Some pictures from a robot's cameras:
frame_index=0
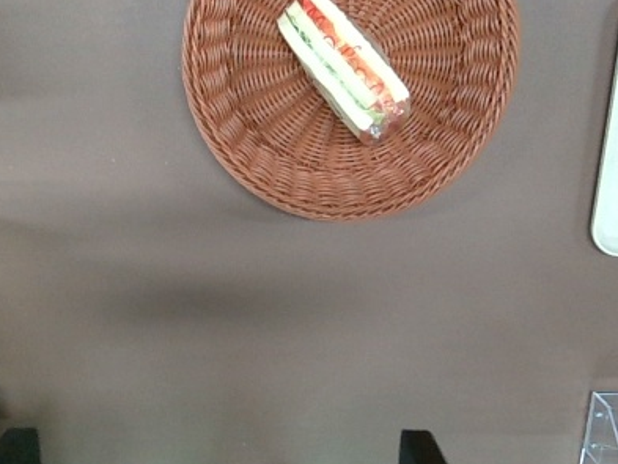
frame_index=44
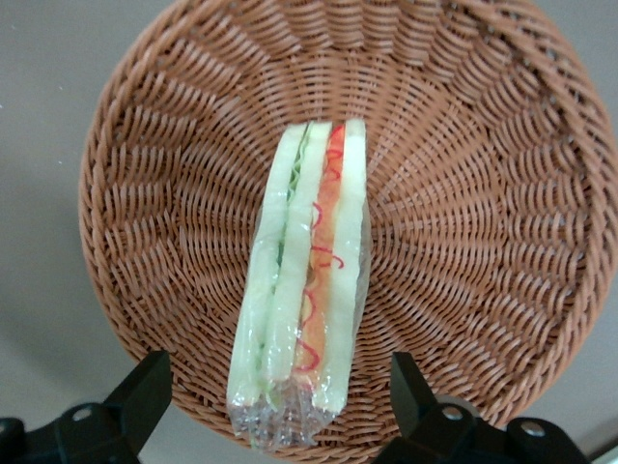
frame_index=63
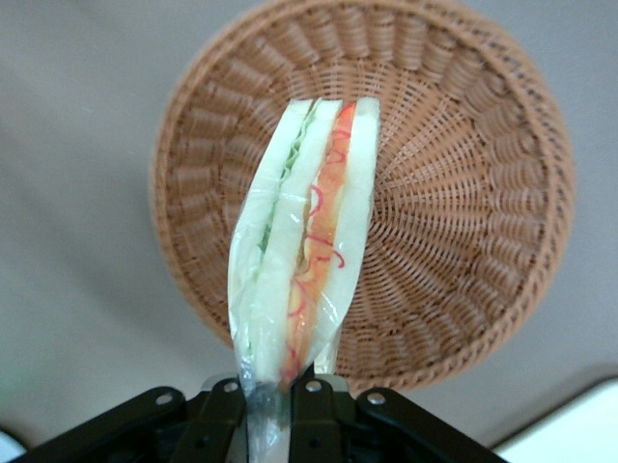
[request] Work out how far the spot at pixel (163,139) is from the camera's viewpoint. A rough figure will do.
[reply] Estimated at 27 centimeters.
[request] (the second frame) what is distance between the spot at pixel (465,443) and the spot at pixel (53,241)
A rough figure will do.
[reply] The distance is about 31 centimeters.
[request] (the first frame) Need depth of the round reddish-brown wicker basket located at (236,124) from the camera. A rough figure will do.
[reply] 58 centimeters.
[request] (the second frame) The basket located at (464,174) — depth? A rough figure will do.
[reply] 22 centimeters, roughly.
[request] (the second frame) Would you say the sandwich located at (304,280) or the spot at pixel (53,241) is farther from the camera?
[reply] the spot at pixel (53,241)
